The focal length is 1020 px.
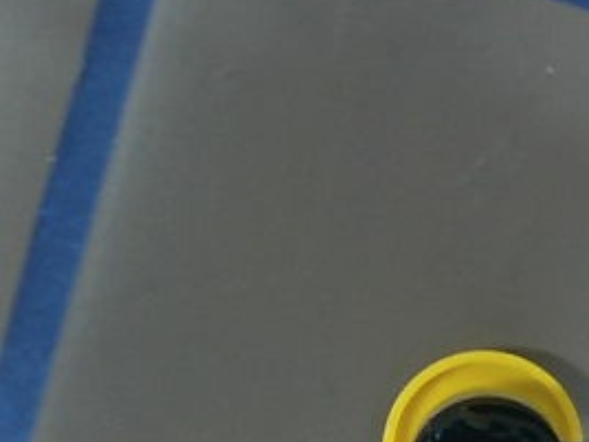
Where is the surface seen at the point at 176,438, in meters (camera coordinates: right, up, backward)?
(-0.022, -0.042, -0.204)

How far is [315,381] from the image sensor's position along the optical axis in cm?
20.1

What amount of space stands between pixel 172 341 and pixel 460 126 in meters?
0.07

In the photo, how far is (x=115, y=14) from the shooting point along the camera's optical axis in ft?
0.64

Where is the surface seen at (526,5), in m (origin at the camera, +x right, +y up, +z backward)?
(0.044, 0.042, -0.191)

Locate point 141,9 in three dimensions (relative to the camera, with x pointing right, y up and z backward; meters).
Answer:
(-0.028, 0.040, -0.195)

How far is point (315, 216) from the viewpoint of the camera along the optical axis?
19.8 centimetres

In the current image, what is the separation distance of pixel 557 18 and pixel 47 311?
113 millimetres

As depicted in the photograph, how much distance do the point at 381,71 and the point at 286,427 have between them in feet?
0.24

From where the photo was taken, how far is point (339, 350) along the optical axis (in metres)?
0.20

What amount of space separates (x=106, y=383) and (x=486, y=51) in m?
0.10

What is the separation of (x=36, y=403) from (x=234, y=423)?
1.48 inches

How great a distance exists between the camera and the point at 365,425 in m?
0.20

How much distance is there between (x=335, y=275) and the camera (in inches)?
7.83

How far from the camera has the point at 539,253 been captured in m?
0.20

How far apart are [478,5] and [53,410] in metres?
0.11

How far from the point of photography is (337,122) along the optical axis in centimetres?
19.5

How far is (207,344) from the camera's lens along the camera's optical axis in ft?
0.66
